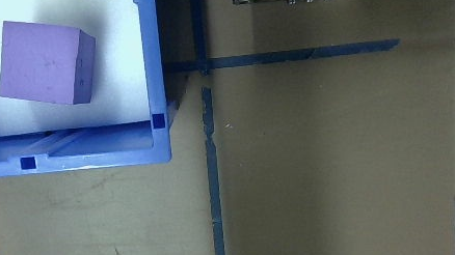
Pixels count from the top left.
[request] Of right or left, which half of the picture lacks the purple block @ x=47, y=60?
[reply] right
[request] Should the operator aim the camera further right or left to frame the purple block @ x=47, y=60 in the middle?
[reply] left
